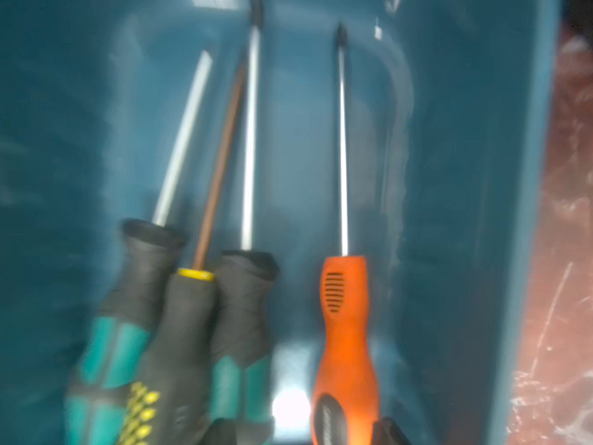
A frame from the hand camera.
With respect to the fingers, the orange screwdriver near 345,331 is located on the right.
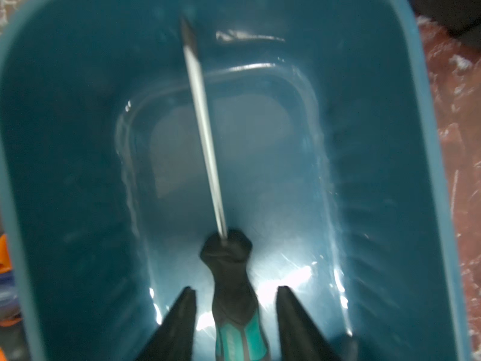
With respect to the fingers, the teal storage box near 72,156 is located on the left.
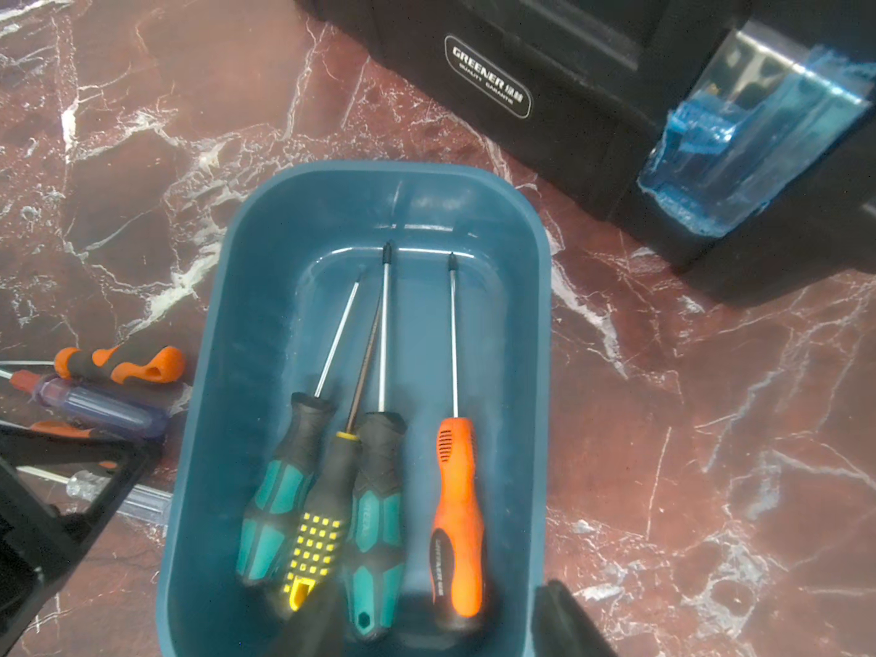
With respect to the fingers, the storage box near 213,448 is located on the left.
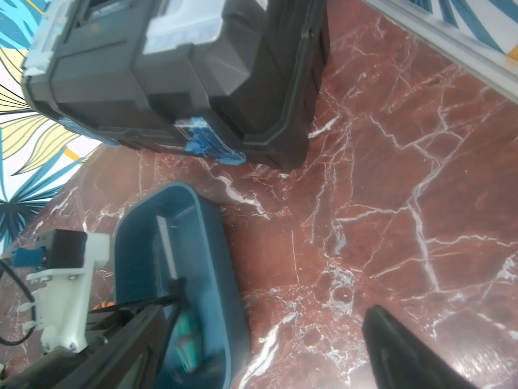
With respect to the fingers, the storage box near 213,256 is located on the left.
